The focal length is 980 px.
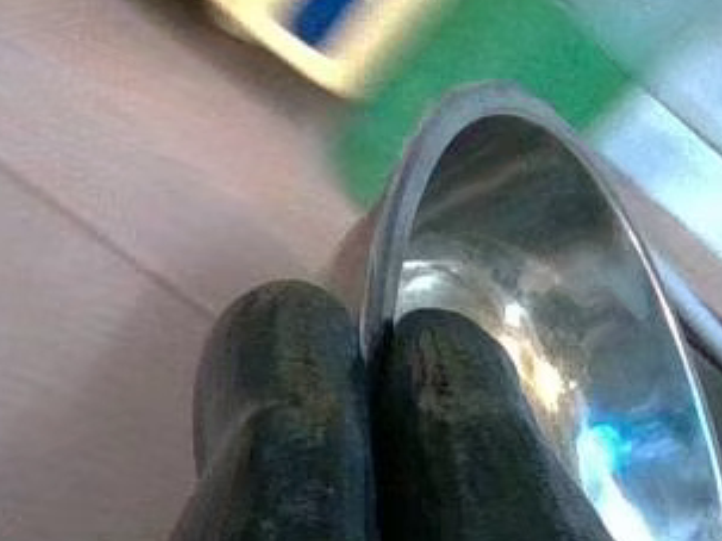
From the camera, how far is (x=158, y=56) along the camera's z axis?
26.2cm

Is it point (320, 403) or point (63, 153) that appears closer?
point (320, 403)

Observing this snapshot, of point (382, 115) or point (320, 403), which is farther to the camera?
point (382, 115)

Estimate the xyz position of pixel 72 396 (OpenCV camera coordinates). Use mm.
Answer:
(-54, 23, 174)

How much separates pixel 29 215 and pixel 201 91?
8.2 cm

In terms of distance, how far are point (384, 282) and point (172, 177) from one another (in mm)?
140

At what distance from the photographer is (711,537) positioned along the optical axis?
204 mm

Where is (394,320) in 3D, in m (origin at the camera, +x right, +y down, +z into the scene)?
(0.003, 0.005, 0.102)

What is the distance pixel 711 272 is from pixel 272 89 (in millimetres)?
264

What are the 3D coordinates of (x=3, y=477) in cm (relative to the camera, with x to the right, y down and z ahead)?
(-5.9, 3.4, 15.3)

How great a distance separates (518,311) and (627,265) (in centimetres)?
2.4

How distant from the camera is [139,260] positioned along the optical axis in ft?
0.684

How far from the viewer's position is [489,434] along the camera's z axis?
0.237 feet

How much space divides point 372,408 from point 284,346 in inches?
0.45

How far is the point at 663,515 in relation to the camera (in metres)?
0.205

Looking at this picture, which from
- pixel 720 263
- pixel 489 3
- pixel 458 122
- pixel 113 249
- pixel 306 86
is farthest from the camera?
pixel 720 263

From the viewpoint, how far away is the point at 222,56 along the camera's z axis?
0.281 m

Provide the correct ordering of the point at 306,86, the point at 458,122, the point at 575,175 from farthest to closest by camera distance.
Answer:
the point at 306,86 > the point at 575,175 > the point at 458,122

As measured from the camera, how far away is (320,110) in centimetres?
29.3

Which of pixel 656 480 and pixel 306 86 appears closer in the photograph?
pixel 656 480

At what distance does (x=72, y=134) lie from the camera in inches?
8.70

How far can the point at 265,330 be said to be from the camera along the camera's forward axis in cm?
8.5
